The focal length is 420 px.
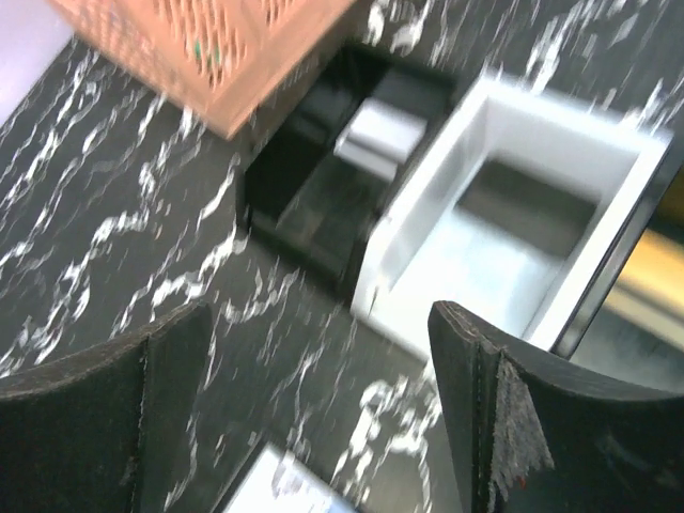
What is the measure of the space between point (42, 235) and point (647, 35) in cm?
60.9

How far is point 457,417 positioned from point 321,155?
0.994 ft

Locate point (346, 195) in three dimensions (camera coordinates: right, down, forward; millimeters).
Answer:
(4, -57, 367)

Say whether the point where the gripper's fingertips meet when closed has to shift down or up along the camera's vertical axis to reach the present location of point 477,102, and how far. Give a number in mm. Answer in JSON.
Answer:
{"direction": "up", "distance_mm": 123}

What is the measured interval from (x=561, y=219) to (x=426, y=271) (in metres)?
0.106

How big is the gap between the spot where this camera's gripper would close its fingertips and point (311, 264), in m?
0.184

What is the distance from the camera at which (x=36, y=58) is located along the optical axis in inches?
21.23

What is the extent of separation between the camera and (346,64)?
0.349 meters

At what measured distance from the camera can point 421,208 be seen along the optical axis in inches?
11.33

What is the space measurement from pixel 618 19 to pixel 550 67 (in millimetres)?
72

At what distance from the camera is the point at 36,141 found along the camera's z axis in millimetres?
499

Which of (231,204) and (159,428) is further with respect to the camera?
(231,204)

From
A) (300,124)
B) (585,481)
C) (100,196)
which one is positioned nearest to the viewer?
(585,481)

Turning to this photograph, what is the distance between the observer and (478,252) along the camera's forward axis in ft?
1.058

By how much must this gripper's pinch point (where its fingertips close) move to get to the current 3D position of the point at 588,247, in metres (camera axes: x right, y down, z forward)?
(0.157, -0.025, 0.103)

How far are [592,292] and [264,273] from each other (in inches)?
9.71

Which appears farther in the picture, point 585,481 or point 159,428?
point 159,428

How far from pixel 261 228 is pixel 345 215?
73 millimetres

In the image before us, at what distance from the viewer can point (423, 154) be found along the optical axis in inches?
10.96

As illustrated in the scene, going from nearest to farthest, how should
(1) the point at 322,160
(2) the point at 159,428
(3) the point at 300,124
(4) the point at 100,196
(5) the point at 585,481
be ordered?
(5) the point at 585,481
(2) the point at 159,428
(3) the point at 300,124
(1) the point at 322,160
(4) the point at 100,196

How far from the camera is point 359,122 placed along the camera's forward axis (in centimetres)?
38.4

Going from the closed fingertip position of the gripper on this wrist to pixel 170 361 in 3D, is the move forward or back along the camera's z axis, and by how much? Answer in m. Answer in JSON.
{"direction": "back", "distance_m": 0.040}

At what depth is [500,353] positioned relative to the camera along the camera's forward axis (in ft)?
0.304

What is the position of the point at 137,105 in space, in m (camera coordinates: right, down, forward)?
(-0.234, -0.177, 0.475)

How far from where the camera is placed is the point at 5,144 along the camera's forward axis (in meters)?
0.511

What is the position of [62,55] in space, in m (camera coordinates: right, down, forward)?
(-0.365, -0.268, 0.541)

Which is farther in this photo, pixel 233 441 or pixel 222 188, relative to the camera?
pixel 222 188
